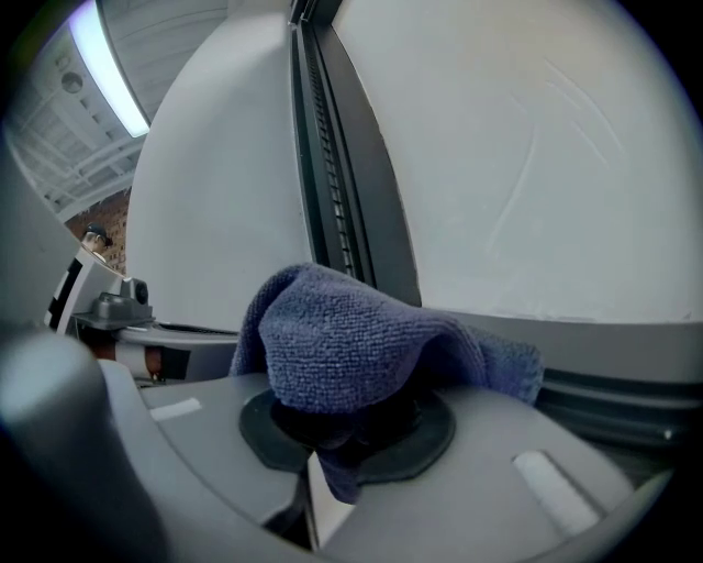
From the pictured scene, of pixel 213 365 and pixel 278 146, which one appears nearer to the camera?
pixel 213 365

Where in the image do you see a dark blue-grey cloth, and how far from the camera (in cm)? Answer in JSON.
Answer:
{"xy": [352, 341], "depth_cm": 5.6}

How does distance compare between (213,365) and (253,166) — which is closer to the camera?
(213,365)

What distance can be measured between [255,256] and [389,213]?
0.17 metres

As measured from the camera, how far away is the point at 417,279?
0.17m

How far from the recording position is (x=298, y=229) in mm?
219

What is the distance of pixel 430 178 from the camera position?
13.3cm

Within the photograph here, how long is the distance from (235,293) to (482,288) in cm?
25.8

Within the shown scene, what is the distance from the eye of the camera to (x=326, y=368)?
5.3 centimetres

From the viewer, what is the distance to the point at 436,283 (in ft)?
0.49

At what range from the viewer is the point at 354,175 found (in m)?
0.15

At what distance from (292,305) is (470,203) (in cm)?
14.0

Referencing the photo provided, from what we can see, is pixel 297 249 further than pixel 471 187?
Yes

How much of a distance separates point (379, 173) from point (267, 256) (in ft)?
0.56

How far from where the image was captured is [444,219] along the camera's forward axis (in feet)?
0.43

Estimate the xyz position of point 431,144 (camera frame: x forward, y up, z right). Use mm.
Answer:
(120, 121, 72)

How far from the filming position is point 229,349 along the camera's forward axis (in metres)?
0.09

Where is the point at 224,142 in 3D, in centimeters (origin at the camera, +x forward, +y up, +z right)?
(18.0, 21.2, -19.9)
